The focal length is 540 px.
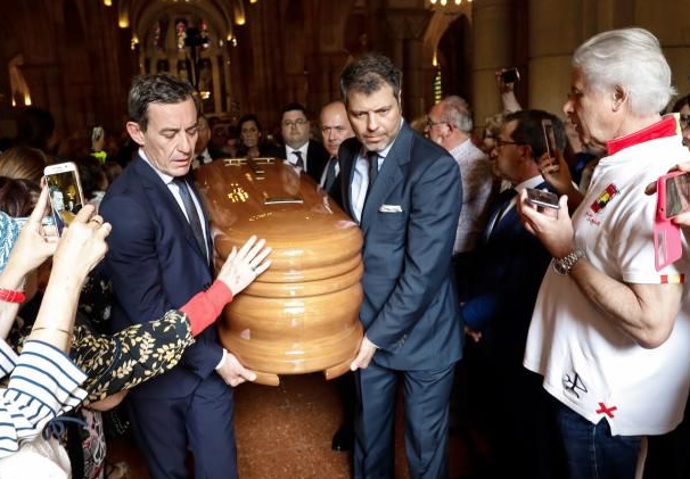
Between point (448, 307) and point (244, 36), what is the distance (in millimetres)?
26114

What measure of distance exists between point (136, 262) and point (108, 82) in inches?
778

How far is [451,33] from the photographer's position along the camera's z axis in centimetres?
2112

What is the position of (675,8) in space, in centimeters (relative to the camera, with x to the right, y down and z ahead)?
(269, -190, 460)

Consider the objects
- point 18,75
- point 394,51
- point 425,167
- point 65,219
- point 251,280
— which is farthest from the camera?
point 18,75

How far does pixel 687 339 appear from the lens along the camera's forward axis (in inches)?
66.6

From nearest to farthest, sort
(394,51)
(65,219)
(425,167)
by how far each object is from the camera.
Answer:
1. (65,219)
2. (425,167)
3. (394,51)

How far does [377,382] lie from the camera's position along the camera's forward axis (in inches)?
92.5

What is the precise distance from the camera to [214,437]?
79.2 inches

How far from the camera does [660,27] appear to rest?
458 centimetres

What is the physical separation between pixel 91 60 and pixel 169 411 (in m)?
18.3

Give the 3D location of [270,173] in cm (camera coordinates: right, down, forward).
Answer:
(-34, -30, 240)

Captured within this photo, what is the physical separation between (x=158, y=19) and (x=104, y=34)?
2475 cm

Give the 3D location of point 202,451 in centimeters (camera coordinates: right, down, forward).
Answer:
(-54, 78, 200)

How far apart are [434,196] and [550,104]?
352 centimetres

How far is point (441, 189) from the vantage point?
1.97 meters

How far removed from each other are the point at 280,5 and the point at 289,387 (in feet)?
56.8

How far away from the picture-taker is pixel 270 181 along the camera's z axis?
87.6 inches

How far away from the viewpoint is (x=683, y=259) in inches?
61.2

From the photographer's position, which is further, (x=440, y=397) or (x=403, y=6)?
(x=403, y=6)

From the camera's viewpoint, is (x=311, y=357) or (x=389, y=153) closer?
(x=311, y=357)

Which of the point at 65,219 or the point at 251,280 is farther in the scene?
the point at 251,280

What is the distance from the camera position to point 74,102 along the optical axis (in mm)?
15459
